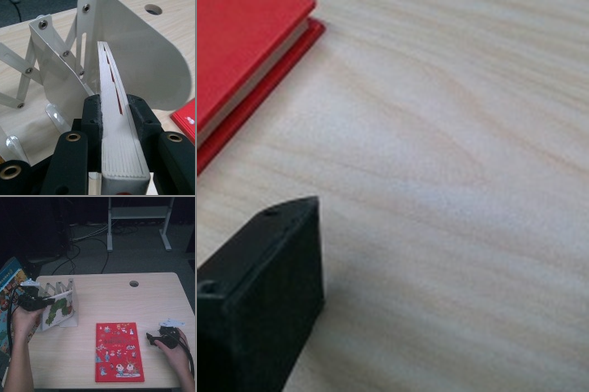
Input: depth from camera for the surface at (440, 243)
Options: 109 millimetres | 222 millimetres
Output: 109 millimetres
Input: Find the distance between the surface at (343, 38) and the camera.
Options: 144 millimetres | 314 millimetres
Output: 144 millimetres
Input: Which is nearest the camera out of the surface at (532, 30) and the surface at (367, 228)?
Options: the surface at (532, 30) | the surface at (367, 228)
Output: the surface at (367, 228)
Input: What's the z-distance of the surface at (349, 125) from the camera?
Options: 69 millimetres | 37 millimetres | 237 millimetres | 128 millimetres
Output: 128 millimetres
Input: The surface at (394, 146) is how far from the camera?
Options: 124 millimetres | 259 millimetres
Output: 124 millimetres
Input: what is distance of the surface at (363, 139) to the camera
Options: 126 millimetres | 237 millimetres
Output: 126 millimetres
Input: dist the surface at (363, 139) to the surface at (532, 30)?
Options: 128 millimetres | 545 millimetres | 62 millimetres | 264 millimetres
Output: 62 millimetres
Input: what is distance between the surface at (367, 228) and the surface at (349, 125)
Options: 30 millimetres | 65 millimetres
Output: 30 millimetres
